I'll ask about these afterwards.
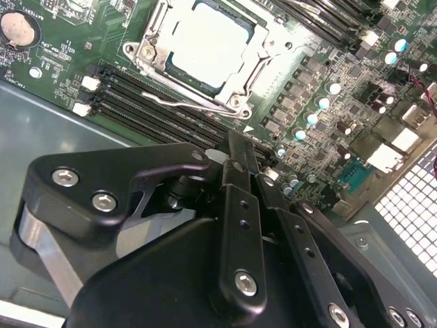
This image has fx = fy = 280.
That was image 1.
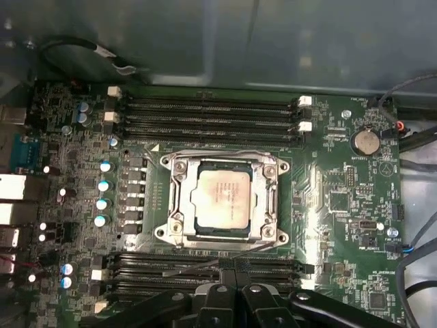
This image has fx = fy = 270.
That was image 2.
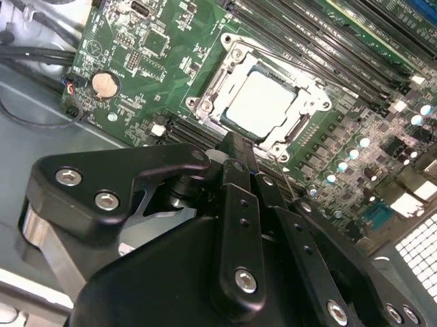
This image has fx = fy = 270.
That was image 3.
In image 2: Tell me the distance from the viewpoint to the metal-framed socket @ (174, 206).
Roughly 0.211 m from the viewpoint.
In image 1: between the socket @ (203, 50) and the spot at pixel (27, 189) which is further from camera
My answer is the socket @ (203, 50).
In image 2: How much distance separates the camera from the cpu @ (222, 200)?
That's 0.208 m.
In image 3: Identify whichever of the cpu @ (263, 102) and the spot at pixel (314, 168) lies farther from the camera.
I'd go with the spot at pixel (314, 168).
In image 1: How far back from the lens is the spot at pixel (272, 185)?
0.125 m, roughly.
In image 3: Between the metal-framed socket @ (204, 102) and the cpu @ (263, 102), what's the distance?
~0.047 m
